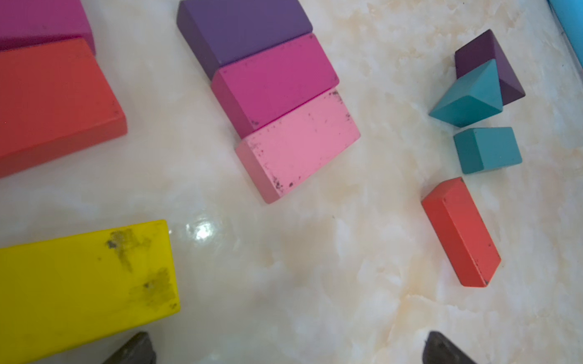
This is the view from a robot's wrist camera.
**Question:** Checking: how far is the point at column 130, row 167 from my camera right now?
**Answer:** Around 4.2 inches.

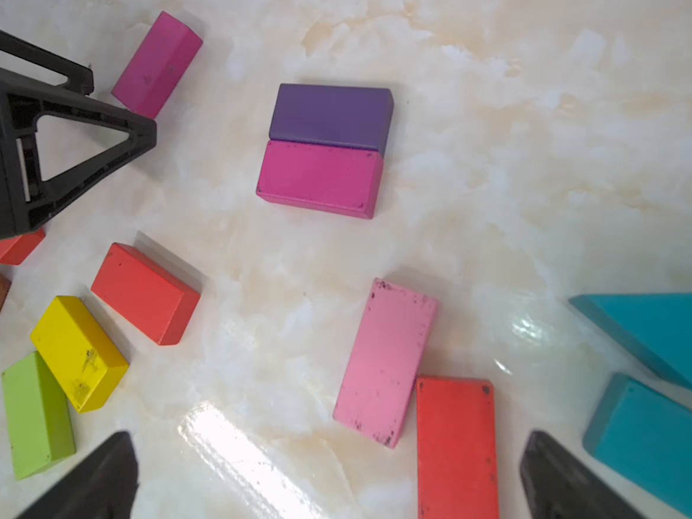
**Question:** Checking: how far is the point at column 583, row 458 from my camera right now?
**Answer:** Around 6.4 inches.

